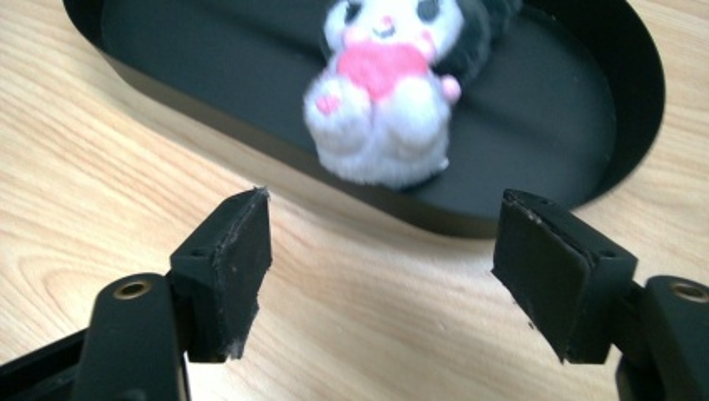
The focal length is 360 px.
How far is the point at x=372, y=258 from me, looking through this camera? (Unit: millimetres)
158 millimetres
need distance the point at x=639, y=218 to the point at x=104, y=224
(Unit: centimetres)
24.3 centimetres
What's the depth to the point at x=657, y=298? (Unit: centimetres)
6.1 centimetres
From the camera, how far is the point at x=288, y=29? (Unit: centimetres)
20.2 centimetres
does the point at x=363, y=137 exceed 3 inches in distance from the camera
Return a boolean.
true
